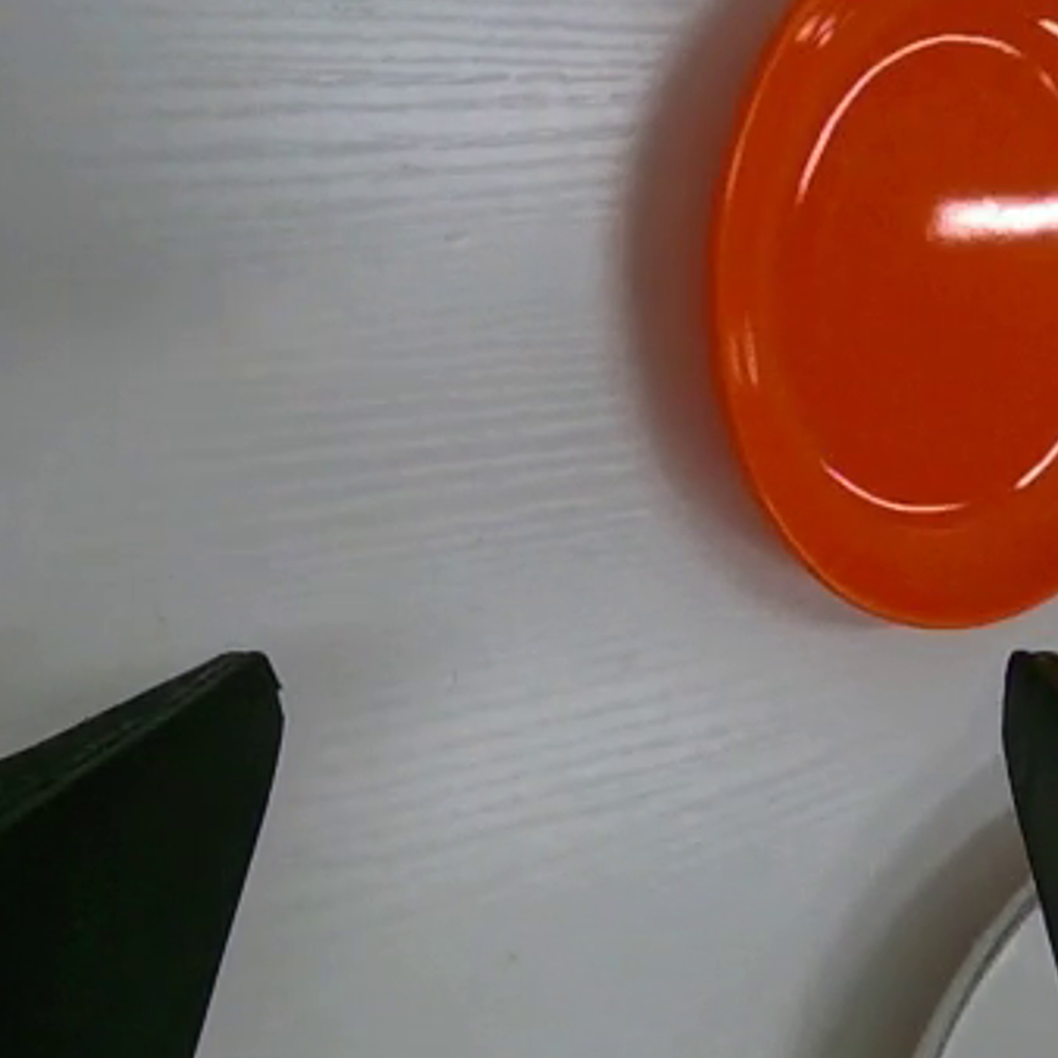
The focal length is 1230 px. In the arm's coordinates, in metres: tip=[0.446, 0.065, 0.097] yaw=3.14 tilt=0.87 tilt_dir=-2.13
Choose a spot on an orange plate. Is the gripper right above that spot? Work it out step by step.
Orange plate: pixel (971, 223)
Where the gripper would land: (404, 571)
Gap right in the picture ~ 0.130 m
Gap up in the picture ~ 0.063 m
Picture right, in the arm's axes = (cos(yaw), sin(yaw)) = (cos(3.14), sin(3.14)) = (-1.000, 0.002)
Picture up, in the arm's axes = (-sin(yaw), cos(yaw)) = (-0.002, -1.000)
Move = gap right * picture right + gap up * picture up = 0.130 * (-1.000, 0.002) + 0.063 * (-0.002, -1.000) = (-0.130, -0.063) m
Goal = tip + move = (0.446, 0.065) + (-0.130, -0.063) = (0.316, 0.002) m
Distance to move = sqrt((-0.130)**2 + (-0.063)**2) = 0.144 m
Lined up (within 0.02 m)? 0.144 >= 0.02, so no
